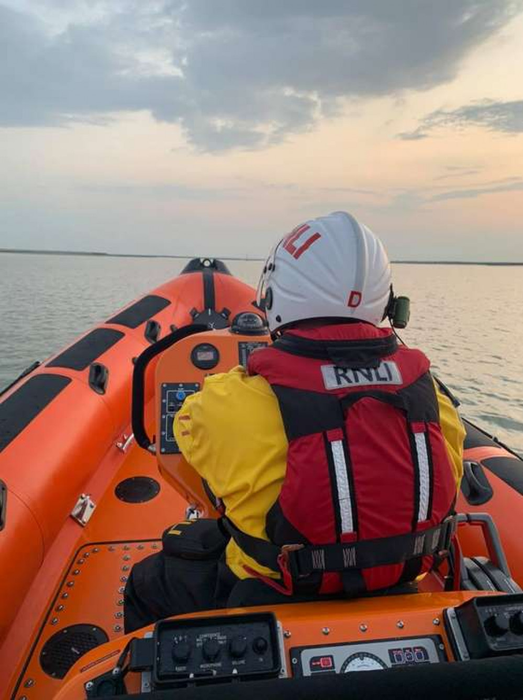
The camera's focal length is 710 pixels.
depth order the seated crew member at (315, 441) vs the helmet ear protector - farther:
helmet ear protector
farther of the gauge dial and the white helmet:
white helmet
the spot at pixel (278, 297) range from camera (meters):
1.51
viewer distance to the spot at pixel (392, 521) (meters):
1.27
